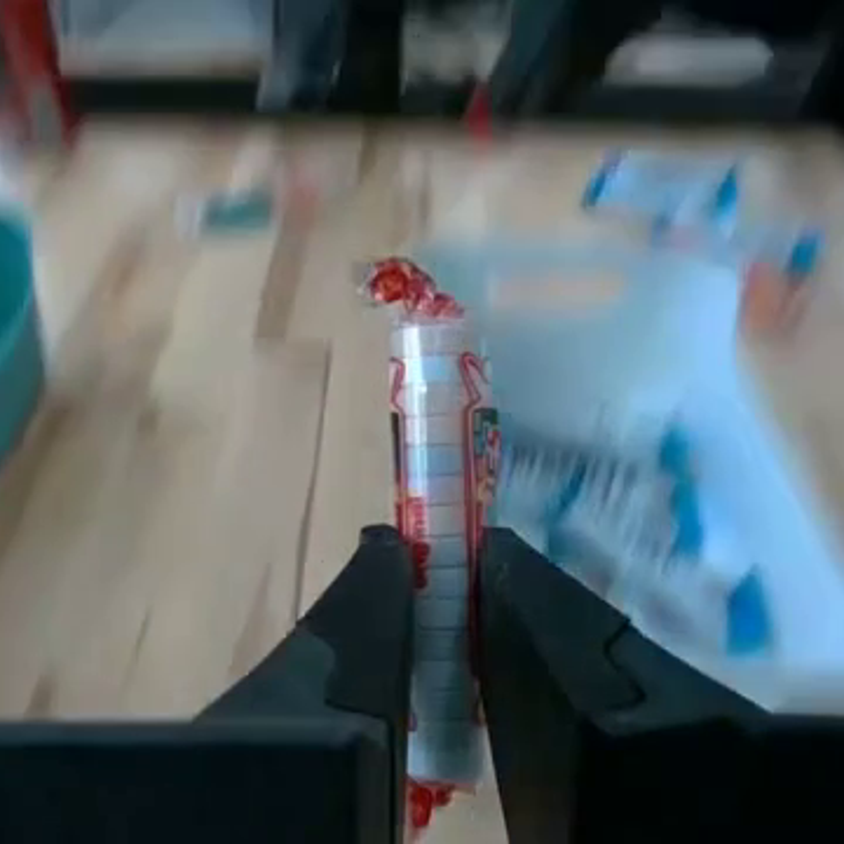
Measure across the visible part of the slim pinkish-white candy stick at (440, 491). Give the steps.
Real size ≈ 7.2 cm
Edge pixels: (421, 268), (466, 786)
Size in pixels = √((466 - 421)² + (786 - 268)²) = 520 px
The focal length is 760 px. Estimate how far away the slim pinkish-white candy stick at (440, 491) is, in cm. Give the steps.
Depth = focal length · real size / size in pixels = 760 · 7.2 / 520 = 10.5 cm
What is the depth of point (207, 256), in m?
0.458
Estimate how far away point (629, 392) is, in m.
0.348
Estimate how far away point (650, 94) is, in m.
0.595
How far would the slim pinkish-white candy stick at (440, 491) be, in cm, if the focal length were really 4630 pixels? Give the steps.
Depth = focal length · real size / size in pixels = 4630 · 7.2 / 520 = 64.1 cm
